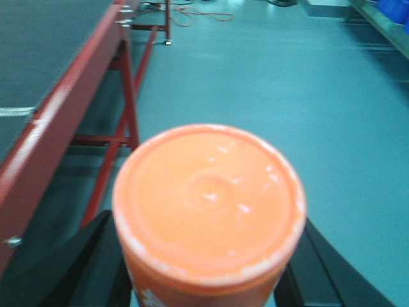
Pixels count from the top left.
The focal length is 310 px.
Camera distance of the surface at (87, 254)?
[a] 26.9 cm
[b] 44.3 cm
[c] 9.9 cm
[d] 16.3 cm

c

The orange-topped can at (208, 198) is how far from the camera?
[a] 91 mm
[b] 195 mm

a

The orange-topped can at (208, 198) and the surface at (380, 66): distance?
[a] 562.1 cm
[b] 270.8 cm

b

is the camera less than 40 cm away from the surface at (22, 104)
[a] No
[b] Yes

a

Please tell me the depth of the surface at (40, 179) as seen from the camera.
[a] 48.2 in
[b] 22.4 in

b

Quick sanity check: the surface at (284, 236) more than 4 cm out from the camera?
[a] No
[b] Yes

b

